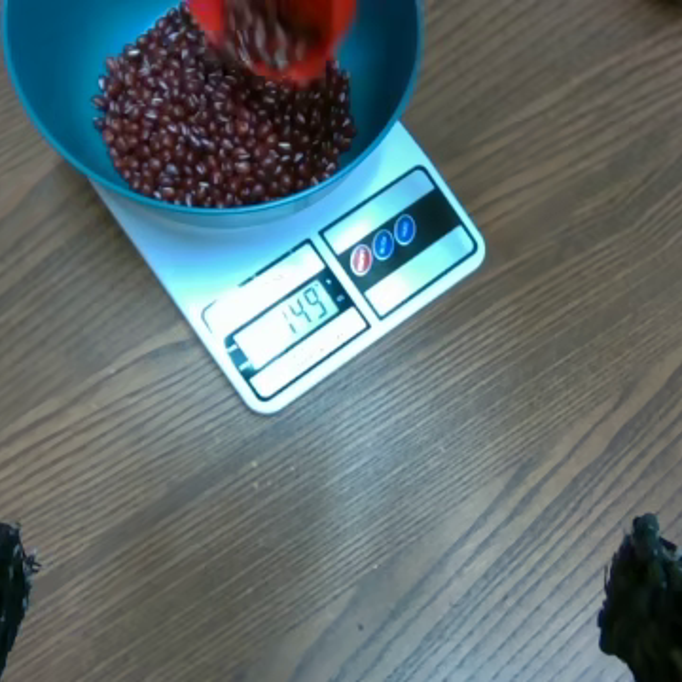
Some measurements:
my fingertips and the scale at x=326, y=311: how far apart?
Options: 45.2 centimetres | 11.2 centimetres | 22.5 centimetres

22.5 centimetres

